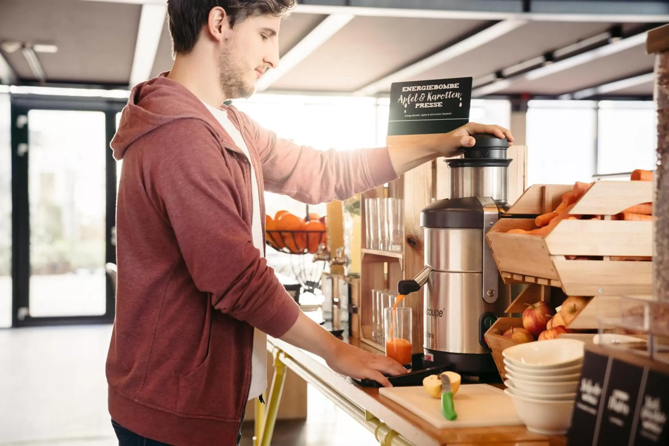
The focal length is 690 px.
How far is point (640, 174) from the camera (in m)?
1.36
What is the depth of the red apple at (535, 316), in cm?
145.3
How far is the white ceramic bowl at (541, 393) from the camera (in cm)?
109.7
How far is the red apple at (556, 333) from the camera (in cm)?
132.1
